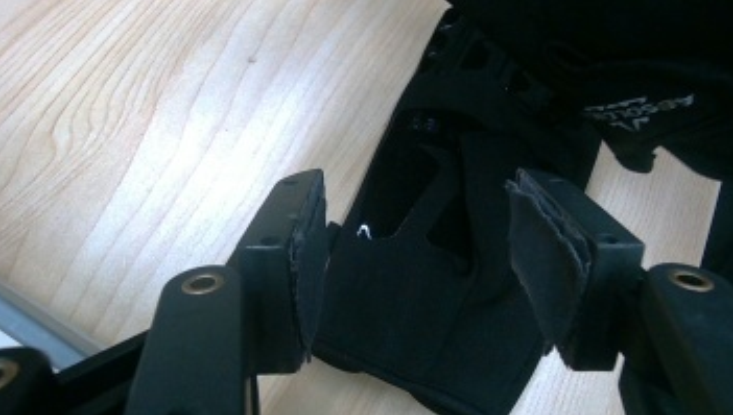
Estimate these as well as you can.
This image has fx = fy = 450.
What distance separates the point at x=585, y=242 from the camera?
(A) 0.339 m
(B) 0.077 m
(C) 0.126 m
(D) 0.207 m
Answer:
B
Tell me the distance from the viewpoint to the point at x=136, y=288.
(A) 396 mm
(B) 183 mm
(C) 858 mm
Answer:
B
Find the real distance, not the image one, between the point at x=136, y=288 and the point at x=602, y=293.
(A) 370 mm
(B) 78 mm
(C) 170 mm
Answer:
C
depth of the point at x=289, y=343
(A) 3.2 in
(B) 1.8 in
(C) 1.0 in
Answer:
A
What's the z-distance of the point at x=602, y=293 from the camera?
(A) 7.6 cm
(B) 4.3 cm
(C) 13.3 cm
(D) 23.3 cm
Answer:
A
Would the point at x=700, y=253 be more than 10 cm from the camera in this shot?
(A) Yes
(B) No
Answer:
A
